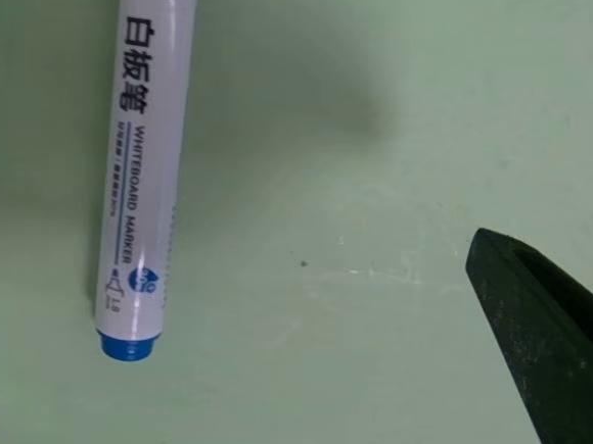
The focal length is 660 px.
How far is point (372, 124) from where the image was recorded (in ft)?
0.532

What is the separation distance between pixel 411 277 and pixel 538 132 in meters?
0.045

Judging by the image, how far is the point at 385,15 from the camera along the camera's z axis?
0.510 ft

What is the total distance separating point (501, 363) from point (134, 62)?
12.7 centimetres

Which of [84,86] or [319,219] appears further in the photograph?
[319,219]

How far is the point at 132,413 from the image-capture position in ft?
0.564

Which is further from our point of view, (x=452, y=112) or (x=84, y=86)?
(x=452, y=112)

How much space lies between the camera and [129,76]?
13.2cm

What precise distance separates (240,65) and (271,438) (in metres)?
0.101

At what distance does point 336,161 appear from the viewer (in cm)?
16.3

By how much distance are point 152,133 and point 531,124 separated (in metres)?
0.091

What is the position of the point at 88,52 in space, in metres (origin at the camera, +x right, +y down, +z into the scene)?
(-0.046, -0.038, 0.143)

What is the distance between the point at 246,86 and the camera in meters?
0.153

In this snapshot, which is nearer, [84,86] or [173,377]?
[84,86]

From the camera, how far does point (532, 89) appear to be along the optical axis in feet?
0.552

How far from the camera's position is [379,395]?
0.610 ft

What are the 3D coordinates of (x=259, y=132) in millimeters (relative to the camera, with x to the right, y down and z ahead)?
(-9, -21, 157)
